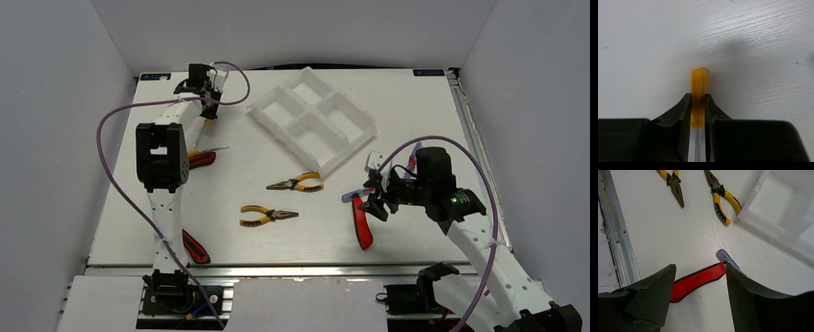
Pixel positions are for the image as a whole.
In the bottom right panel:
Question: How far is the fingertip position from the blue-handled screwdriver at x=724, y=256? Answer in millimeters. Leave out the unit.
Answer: 146

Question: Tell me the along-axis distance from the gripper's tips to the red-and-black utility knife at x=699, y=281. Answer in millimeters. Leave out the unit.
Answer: 42

